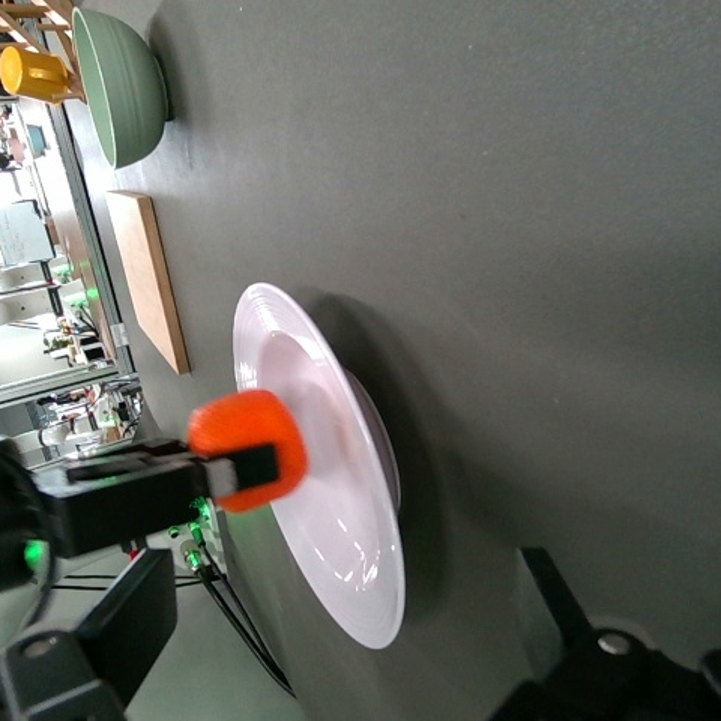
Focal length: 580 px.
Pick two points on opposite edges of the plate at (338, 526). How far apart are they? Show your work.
Real size ≈ 19.4 cm
Opposite edges: (276, 287), (380, 648)
Size in pixels = √((380 - 276)² + (648 - 287)²) = 376 px
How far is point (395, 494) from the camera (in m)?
0.300
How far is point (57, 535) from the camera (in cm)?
26.0
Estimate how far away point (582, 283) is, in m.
0.170
